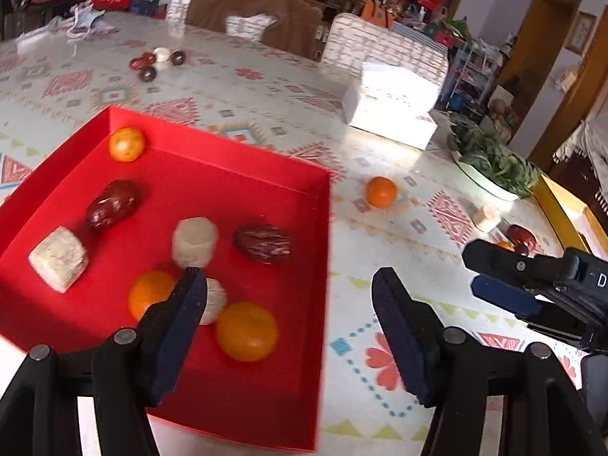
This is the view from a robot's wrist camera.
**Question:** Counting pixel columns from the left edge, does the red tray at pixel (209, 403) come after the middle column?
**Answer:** no

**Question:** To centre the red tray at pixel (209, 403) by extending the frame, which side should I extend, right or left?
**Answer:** left

